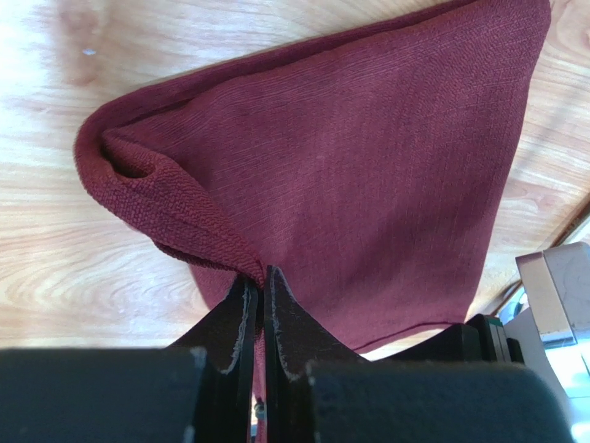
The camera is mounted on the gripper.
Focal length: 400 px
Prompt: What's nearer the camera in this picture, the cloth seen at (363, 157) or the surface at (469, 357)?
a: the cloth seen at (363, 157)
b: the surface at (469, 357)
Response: b

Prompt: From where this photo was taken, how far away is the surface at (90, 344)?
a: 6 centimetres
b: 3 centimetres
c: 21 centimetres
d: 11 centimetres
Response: c

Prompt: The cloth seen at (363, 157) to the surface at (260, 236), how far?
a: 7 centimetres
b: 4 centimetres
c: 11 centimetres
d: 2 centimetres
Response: a

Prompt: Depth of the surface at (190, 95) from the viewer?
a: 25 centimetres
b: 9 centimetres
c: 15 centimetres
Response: c

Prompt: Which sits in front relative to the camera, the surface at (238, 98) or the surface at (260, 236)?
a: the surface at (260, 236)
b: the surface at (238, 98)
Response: b

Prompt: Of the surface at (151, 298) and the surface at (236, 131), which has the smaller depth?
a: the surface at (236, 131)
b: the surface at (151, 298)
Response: a

